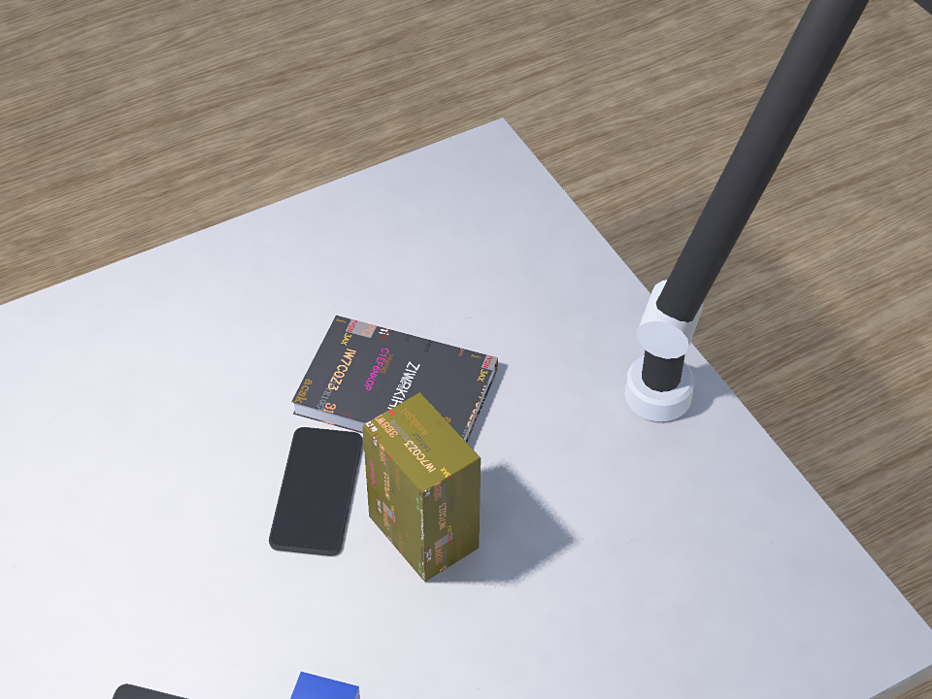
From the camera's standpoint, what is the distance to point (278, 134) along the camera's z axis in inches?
117.04

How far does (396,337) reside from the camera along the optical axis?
68.60 inches

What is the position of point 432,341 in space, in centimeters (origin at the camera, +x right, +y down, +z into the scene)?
(-3.6, -0.9, 173.9)

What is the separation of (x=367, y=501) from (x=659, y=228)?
52.02 inches

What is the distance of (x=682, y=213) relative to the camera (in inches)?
112.18

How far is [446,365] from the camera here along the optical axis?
1718 mm

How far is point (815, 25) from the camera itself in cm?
128.1

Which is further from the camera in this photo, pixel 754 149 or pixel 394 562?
pixel 394 562

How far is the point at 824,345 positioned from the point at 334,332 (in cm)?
116.7

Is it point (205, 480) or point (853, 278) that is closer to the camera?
point (205, 480)

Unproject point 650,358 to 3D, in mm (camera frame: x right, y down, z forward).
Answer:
(188, 9, 1649)

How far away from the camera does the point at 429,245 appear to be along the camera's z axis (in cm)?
185.9

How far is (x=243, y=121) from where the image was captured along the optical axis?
2994mm

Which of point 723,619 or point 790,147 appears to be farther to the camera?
point 790,147

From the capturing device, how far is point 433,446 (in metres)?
1.488

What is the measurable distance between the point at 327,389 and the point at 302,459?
0.085m

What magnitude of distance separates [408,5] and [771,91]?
195.5cm
